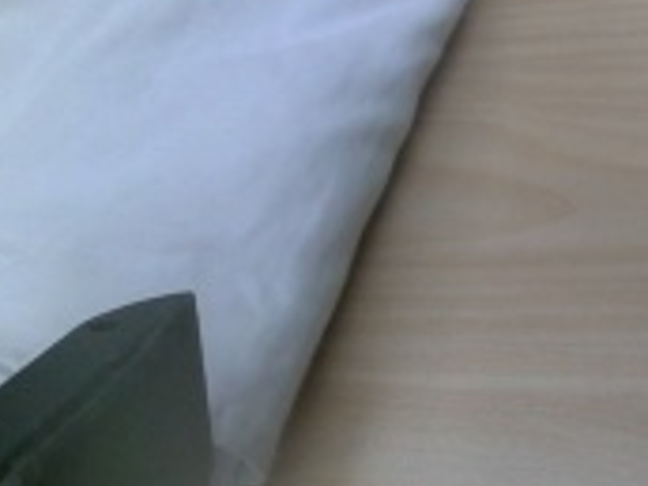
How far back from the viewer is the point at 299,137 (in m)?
0.192

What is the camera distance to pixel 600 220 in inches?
7.57

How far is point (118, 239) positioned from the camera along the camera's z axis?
0.182m

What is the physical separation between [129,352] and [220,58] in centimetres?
15.6

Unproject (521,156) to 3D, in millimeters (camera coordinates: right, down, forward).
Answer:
(52, -23, 212)

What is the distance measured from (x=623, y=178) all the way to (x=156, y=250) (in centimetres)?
11.1

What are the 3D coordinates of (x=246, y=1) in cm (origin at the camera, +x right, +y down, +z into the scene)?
(-2.0, -6.7, 24.0)

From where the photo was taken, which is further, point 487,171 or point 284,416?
point 487,171

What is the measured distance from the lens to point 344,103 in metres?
0.199

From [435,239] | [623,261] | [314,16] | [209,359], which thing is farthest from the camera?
[314,16]

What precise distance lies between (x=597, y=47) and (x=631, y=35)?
0.035 feet

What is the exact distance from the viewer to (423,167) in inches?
8.63

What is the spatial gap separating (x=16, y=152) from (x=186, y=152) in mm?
55

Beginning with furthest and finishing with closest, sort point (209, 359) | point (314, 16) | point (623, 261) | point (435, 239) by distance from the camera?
1. point (314, 16)
2. point (435, 239)
3. point (623, 261)
4. point (209, 359)

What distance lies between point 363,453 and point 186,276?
0.172 ft

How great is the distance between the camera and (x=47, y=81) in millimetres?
247

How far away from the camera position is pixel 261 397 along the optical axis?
160mm

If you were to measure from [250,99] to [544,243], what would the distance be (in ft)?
0.258

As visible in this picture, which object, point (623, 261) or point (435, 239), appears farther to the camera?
point (435, 239)

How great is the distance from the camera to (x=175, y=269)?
173 mm

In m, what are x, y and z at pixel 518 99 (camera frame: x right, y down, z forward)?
(0.054, -0.040, 0.224)

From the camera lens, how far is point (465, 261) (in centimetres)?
19.8
